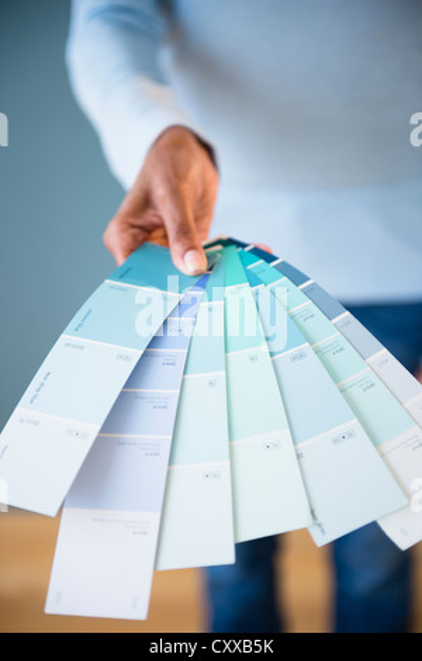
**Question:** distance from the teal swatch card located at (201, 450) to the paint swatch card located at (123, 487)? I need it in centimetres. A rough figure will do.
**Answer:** 5 cm

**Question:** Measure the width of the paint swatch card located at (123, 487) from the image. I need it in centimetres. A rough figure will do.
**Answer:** 5 cm

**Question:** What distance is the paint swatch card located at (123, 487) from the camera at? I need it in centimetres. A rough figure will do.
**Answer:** 39 cm

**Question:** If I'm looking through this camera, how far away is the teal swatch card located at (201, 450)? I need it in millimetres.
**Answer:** 399 mm

